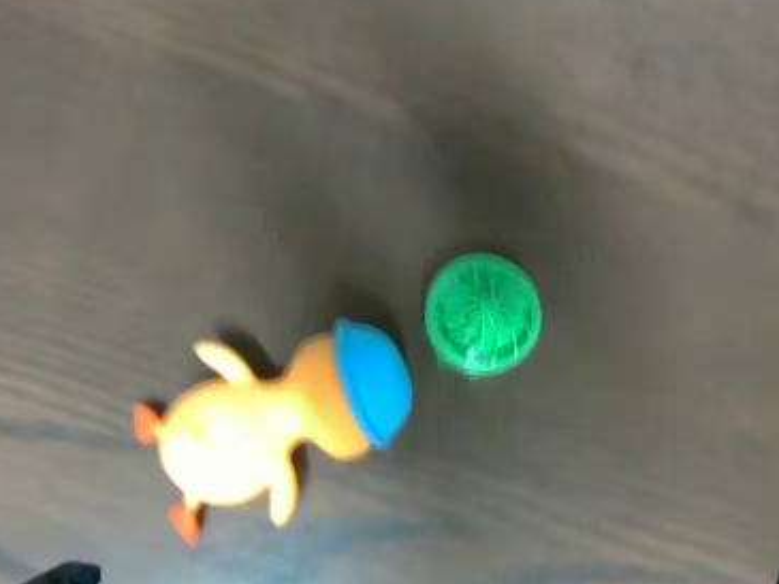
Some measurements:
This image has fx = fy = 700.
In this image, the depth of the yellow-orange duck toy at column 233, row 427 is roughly 26.6 cm.
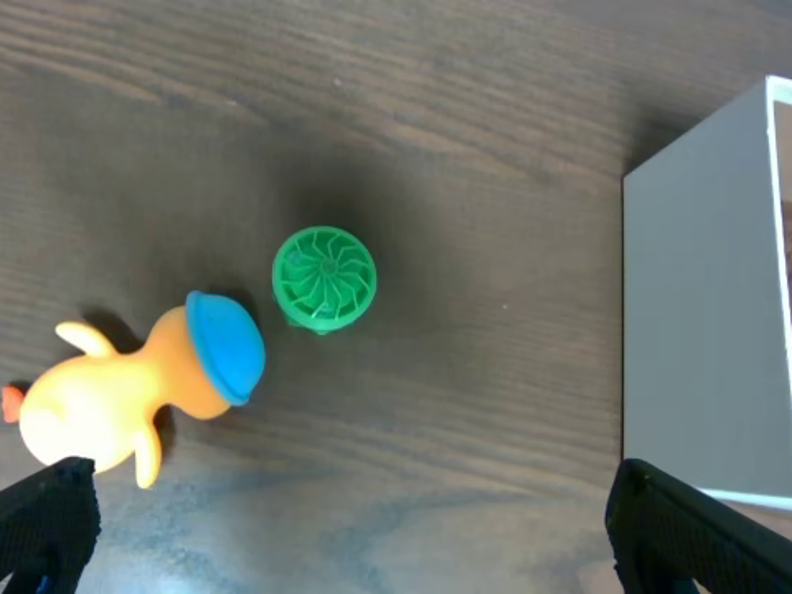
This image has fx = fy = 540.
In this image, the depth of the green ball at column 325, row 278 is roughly 26.0 cm.
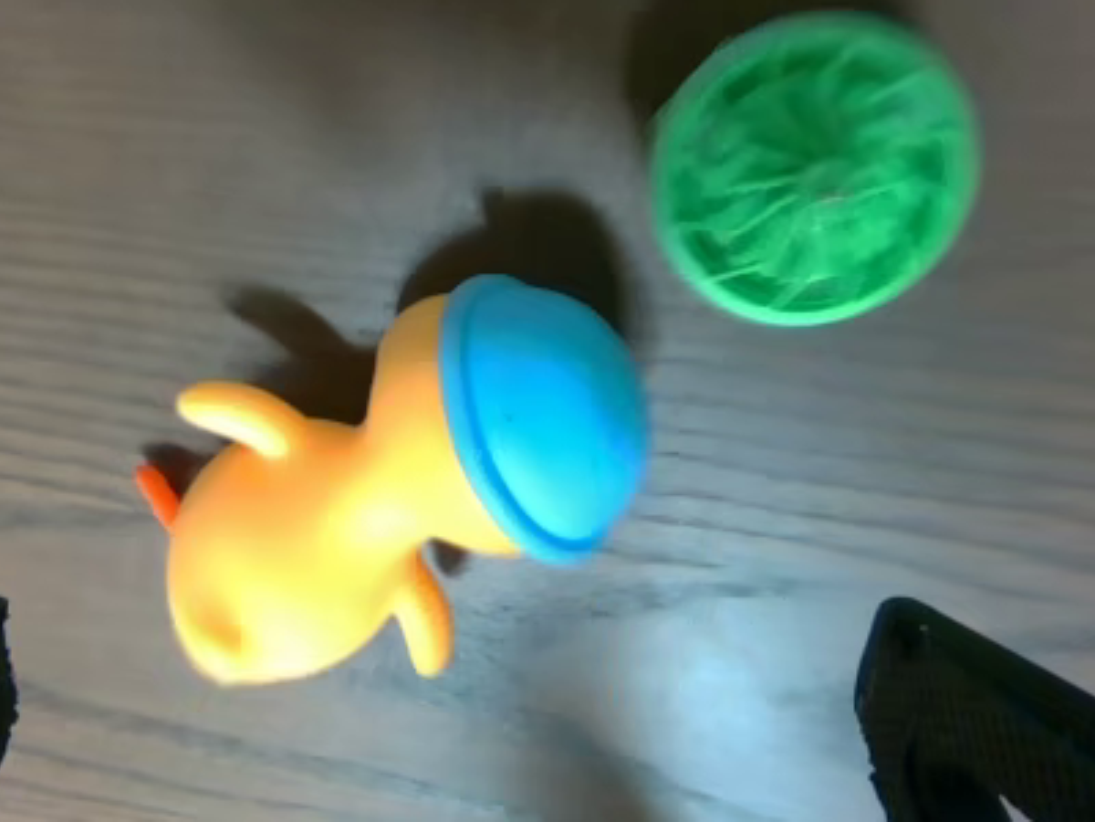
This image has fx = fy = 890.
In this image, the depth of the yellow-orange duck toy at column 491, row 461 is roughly 14.5 cm.
